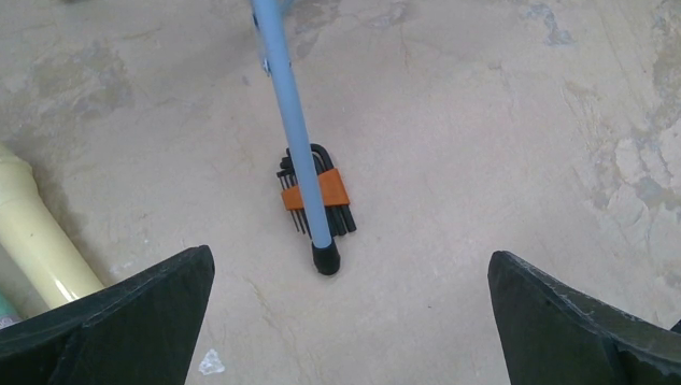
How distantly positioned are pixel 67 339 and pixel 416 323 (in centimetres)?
28.6

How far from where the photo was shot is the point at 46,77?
41.9 cm

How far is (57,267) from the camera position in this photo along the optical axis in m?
0.325

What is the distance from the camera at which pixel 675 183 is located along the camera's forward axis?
37.8 cm

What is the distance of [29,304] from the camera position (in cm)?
34.8

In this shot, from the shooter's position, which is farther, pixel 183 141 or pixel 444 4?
pixel 444 4

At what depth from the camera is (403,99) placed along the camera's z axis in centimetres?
41.0

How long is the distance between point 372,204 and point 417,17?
20.0cm

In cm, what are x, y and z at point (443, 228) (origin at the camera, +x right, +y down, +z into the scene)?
(8.3, 2.9, 36.6)

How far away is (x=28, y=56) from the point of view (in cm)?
42.8

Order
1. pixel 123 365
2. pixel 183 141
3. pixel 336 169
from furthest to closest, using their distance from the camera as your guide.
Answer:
pixel 183 141 → pixel 336 169 → pixel 123 365

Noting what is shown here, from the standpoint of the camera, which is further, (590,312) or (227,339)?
(227,339)

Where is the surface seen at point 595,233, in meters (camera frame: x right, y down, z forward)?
(0.208, 0.034, 0.363)

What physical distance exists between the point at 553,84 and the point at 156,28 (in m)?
0.373

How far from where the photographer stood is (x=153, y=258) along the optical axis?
360 millimetres

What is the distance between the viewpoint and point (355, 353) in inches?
13.11

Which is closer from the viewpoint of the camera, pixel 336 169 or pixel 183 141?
pixel 336 169

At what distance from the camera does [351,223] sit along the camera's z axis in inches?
14.29

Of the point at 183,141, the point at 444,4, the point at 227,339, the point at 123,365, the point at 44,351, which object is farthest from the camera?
the point at 444,4

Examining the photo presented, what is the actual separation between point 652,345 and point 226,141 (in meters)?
0.362

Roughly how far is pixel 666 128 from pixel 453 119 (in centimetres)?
19.7

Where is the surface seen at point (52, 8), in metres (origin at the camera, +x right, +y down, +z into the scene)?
(-0.271, -0.174, 0.449)

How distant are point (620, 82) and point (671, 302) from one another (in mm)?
204
